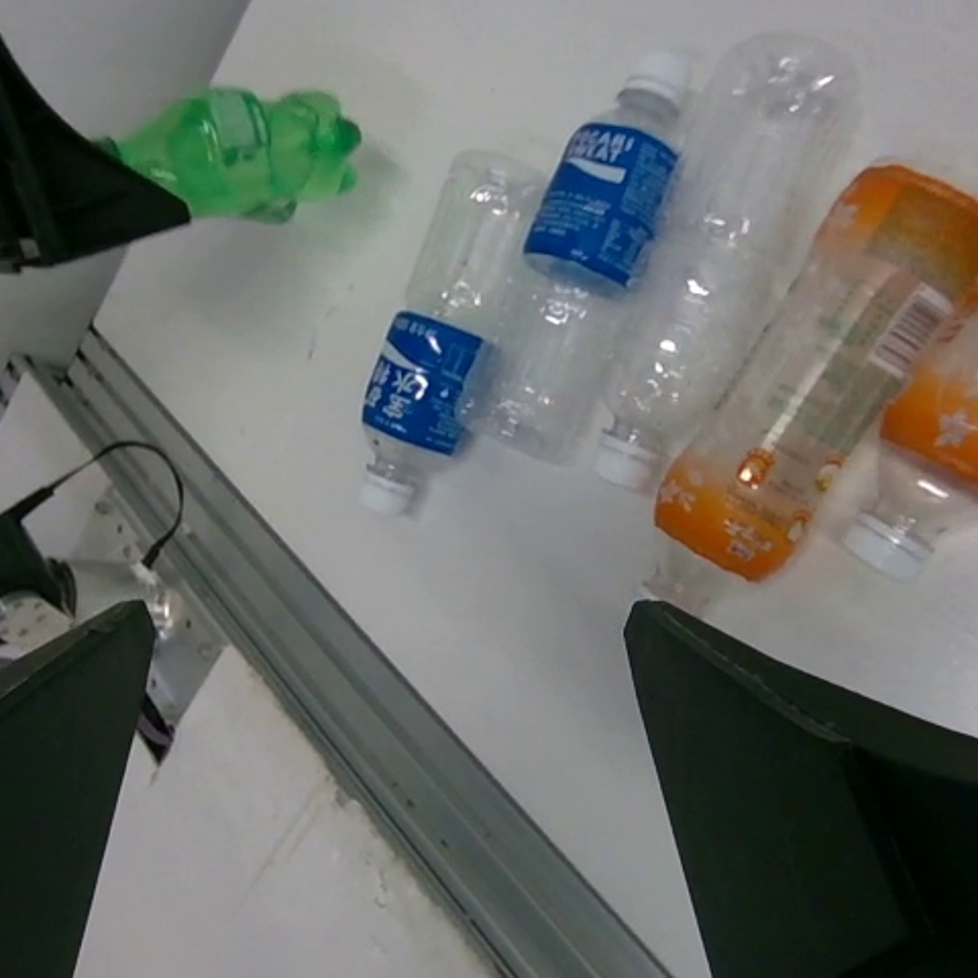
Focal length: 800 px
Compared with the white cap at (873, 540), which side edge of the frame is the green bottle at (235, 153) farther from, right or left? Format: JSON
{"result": "right"}
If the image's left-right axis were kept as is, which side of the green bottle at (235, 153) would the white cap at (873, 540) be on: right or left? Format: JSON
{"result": "right"}
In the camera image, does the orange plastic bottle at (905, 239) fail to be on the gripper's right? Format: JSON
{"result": "no"}
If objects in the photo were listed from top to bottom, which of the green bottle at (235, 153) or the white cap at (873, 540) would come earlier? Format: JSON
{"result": "the green bottle"}
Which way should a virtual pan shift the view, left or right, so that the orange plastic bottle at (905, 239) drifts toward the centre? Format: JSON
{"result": "right"}
